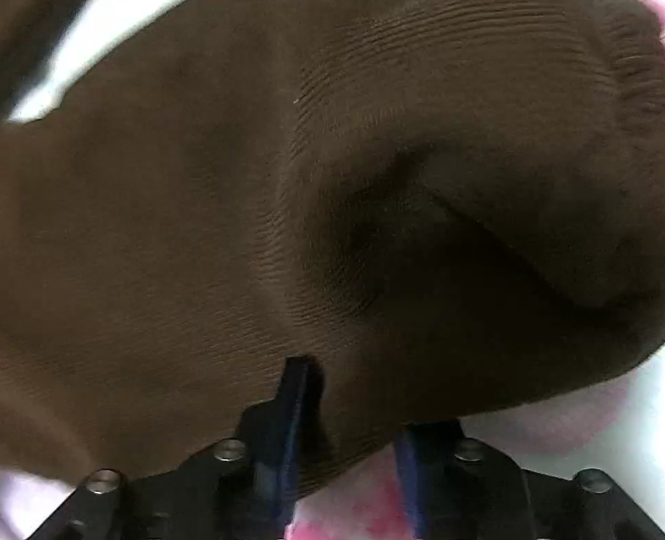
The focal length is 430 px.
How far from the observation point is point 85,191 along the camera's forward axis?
5.20 inches

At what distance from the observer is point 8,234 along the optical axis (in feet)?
0.46

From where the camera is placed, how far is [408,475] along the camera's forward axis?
0.262 feet

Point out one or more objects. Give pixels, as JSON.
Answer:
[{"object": "pants", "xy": [271, 194]}]

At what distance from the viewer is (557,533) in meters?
0.06

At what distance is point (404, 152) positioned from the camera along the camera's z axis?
0.08 metres

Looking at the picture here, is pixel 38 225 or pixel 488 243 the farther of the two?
pixel 38 225

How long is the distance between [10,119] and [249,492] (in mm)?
207

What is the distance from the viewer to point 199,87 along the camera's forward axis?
4.68 inches

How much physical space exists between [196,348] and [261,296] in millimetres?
29

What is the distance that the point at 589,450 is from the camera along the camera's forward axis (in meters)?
0.10

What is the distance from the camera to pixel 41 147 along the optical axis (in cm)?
13.5

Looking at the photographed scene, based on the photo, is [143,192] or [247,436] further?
[143,192]

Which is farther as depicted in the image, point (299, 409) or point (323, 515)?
point (323, 515)

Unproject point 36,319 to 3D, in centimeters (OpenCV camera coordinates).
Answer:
(-11.6, 2.0, 13.8)

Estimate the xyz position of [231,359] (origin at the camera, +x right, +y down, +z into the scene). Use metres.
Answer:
(-0.030, 0.026, 0.121)

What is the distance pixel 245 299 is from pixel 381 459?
0.196ft

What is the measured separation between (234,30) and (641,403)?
0.537 feet
